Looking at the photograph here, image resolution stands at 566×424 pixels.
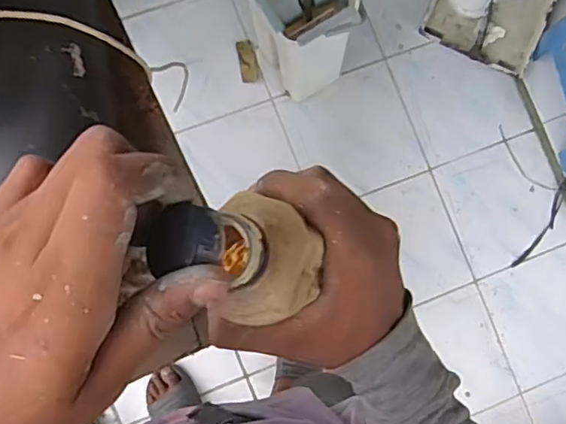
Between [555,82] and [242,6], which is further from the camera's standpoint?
[242,6]

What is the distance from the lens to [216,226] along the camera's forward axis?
21.7 cm

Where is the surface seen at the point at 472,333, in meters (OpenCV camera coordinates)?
(0.465, 0.298, 1.323)

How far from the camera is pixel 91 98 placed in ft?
1.961

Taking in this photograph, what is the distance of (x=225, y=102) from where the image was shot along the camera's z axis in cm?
144.8

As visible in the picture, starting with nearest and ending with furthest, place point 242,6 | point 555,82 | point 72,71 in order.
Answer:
point 72,71
point 555,82
point 242,6

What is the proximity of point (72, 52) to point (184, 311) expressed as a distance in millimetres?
468

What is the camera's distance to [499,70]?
53.66 inches

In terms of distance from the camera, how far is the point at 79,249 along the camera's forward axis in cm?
18.5

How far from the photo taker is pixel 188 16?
57.34 inches

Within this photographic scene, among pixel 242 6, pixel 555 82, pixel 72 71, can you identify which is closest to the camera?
pixel 72 71

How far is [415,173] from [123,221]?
49.52 inches

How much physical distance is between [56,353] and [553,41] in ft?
4.594

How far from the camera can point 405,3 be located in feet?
4.726

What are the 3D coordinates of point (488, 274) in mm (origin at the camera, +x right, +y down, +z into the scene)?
(509, 153, 1340)

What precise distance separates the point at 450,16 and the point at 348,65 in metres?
0.278

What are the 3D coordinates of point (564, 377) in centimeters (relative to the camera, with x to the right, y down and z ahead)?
(69.2, 40.5, 128.2)

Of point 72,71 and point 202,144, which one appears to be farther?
point 202,144

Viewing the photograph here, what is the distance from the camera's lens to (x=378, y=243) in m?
0.284

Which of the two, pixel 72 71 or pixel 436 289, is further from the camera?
pixel 436 289

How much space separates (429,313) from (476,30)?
2.306 feet

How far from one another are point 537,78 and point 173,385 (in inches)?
44.91

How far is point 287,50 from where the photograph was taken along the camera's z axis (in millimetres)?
1349
